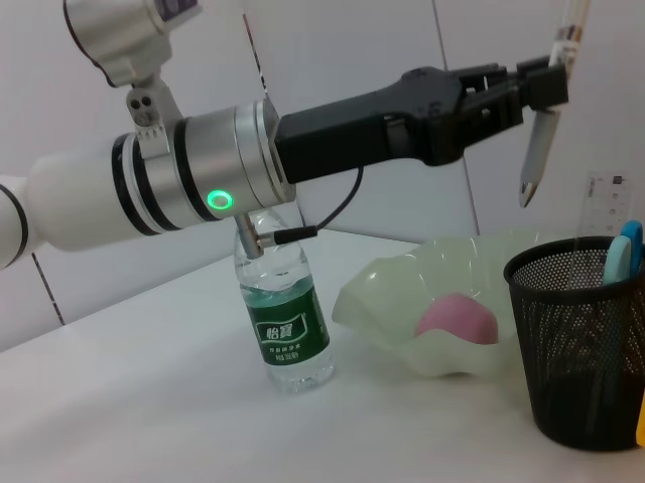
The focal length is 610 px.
Prompt: What's the range from the camera to the bottle @ (x=284, y=327)?
Response: 485 mm

Prompt: Tell me which of the pale fruit plate @ (x=392, y=302) and the spot at pixel (x=84, y=353) sits nearer to the lens.
Response: The pale fruit plate @ (x=392, y=302)

Prompt: Please determine how far apart the spot at pixel (x=304, y=404) and the pink peach @ (x=458, y=316) are.
Response: 139 mm

